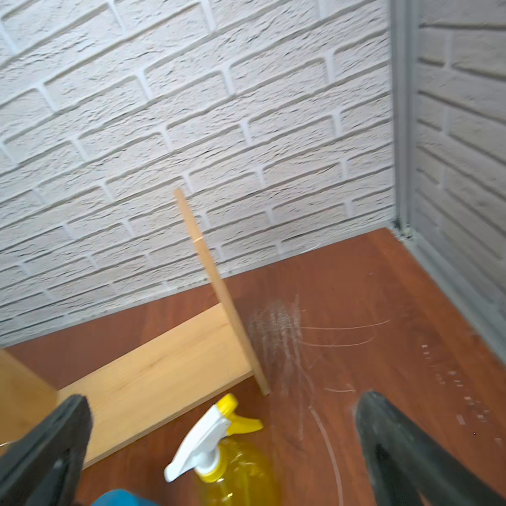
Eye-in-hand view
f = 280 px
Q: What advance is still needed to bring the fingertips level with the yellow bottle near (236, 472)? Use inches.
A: Still 4.6 in.
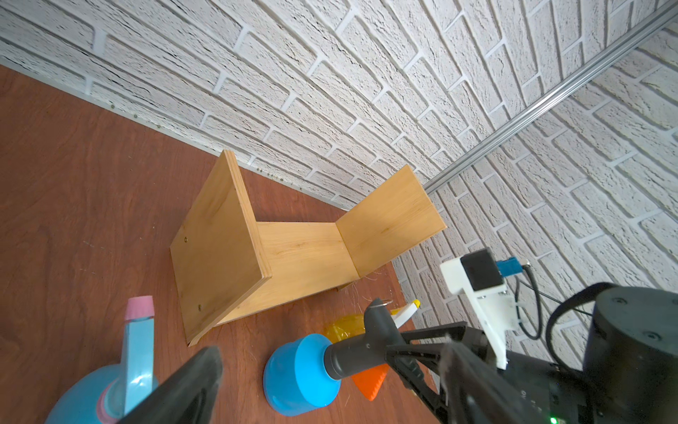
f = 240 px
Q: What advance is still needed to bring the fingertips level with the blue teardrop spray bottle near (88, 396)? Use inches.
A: Still 2.0 in.
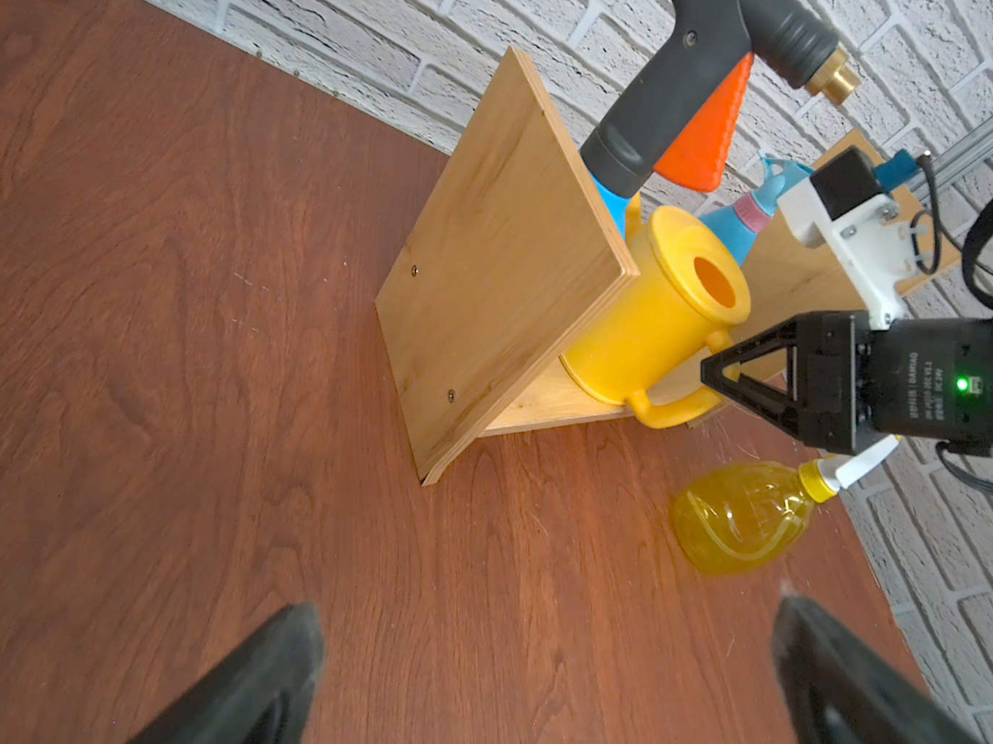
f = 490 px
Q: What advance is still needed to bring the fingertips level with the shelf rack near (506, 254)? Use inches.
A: Still 7.7 in.
